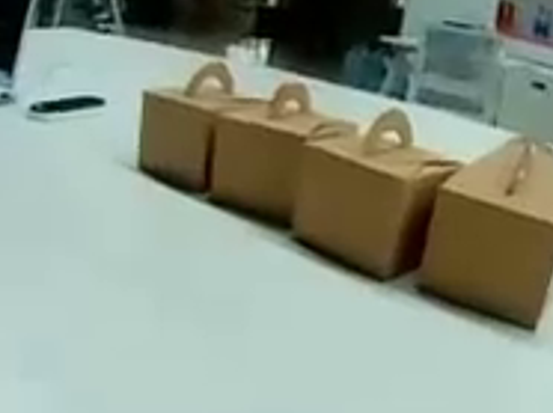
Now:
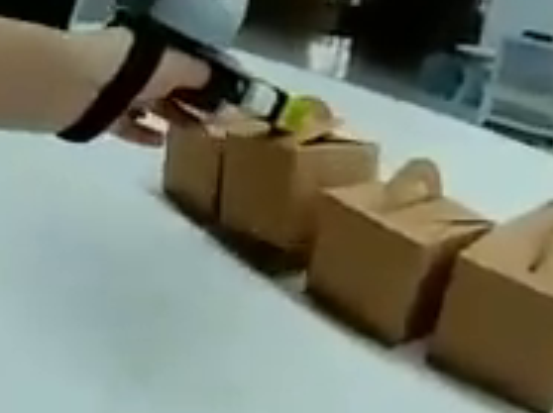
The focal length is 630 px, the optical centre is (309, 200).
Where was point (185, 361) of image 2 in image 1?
[196, 302]
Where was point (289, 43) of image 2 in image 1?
[209, 47]
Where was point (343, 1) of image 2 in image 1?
[259, 3]
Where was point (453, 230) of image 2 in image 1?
[428, 169]
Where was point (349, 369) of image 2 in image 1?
[347, 302]
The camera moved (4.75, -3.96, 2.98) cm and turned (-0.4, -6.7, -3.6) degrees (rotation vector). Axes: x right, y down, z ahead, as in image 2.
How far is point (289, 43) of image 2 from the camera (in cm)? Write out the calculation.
Match in image 1: (209, 47)
Lens distortion: small
Corrected for the turn = (209, 47) rotated by (0.4, 6.7, 3.6) degrees = (293, 40)
Shift in x = 293 - 289 = 4 px, too small to triangulate
Depth by eye ≈ 538.6 cm
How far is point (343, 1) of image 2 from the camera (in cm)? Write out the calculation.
Match in image 1: (259, 3)
Lens distortion: too large to triangulate
Depth by eye ≈ 517.8 cm
